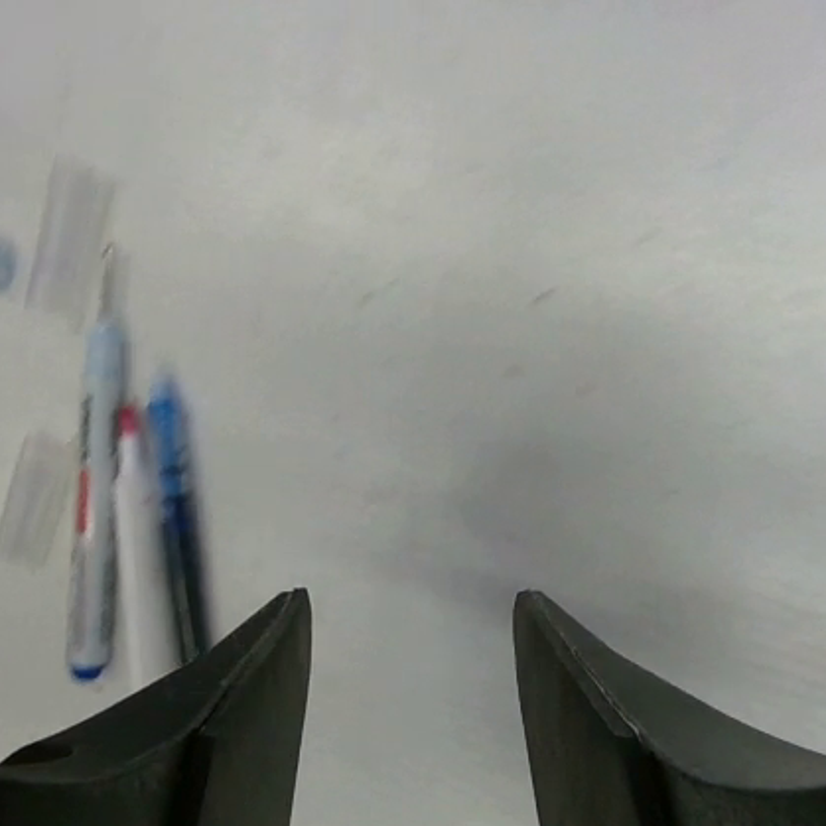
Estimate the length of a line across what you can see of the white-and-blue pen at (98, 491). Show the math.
Physical span: about 12.3 cm
Edge pixels: (89, 679), (111, 254)
Span in pixels = sqrt((111 - 89)^2 + (679 - 254)^2) = 426 px
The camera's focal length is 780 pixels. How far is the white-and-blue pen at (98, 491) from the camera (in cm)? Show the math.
Distance from the camera = focal length * physical span / span in pixels = 780 * 12.3 / 426 = 22.5 cm
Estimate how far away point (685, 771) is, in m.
0.066
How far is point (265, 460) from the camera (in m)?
0.211
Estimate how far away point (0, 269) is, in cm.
22.0
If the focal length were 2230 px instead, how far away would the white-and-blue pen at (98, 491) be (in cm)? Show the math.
Distance from the camera = focal length * physical span / span in pixels = 2230 * 12.3 / 426 = 64.4 cm
